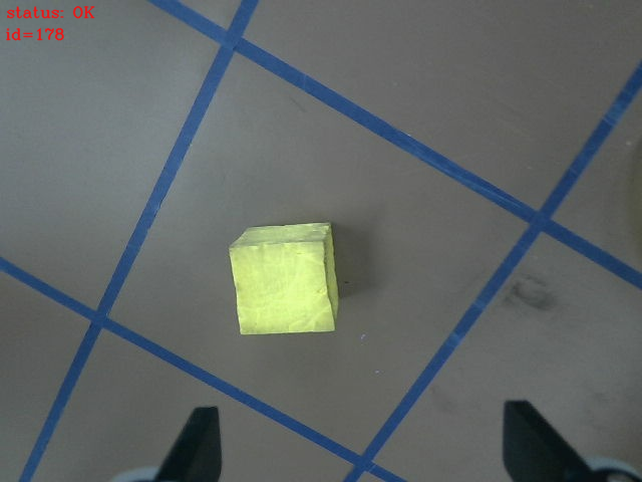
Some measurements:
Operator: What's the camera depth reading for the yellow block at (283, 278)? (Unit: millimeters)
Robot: About 283 mm.
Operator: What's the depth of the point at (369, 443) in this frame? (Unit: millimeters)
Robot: About 378 mm.
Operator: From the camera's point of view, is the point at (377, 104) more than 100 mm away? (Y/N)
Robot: Y.
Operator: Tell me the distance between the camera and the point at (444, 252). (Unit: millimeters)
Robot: About 335 mm.
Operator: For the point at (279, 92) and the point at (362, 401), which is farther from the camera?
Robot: The point at (362, 401).
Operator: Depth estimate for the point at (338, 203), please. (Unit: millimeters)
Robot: About 332 mm.
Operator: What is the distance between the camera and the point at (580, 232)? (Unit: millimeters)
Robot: About 323 mm.
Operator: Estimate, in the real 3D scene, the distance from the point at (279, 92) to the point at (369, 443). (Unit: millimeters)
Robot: About 281 mm.
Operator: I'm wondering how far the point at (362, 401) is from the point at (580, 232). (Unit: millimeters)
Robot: About 205 mm.
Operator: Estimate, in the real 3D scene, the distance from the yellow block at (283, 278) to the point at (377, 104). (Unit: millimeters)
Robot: About 134 mm.
